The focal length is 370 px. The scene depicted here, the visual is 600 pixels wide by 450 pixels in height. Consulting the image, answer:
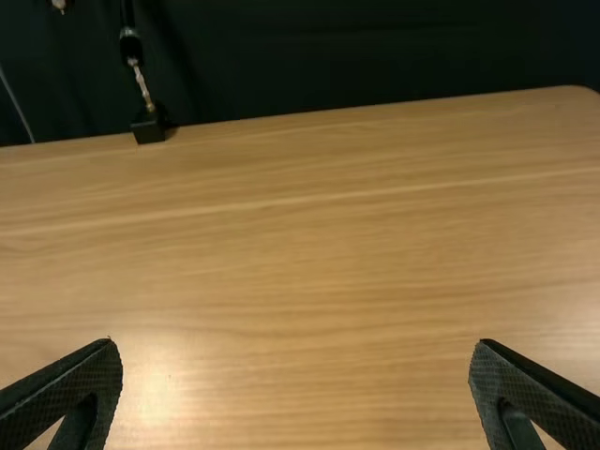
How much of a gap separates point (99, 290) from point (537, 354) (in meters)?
0.39

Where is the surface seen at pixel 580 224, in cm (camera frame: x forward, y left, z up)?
(35.6, -28.4, 0.2)

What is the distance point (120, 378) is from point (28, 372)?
0.923 feet

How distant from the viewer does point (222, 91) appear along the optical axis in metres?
0.68

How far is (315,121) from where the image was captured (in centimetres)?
57.5

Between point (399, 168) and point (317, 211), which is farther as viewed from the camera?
point (399, 168)

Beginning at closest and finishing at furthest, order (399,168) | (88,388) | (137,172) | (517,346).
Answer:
(88,388)
(517,346)
(399,168)
(137,172)

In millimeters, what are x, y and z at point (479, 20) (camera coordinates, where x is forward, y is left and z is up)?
(568, -293, 326)

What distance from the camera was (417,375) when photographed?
0.27 metres

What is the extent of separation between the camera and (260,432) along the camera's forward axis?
24.7 centimetres

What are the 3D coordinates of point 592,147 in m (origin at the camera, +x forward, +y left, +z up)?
(0.449, -0.373, 0.099)

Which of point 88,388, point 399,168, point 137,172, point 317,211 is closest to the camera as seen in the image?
point 88,388

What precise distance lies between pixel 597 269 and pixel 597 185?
0.441 ft

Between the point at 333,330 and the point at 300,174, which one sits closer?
the point at 333,330

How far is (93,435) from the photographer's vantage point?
83 millimetres

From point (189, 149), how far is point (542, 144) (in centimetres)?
48.5

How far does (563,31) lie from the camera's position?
0.57 metres

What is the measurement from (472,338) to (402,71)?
49.9cm

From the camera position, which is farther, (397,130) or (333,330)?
(397,130)

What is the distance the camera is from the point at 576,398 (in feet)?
0.20

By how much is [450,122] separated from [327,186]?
0.757 feet

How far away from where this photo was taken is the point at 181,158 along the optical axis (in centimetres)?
53.4

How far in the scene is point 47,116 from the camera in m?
0.74
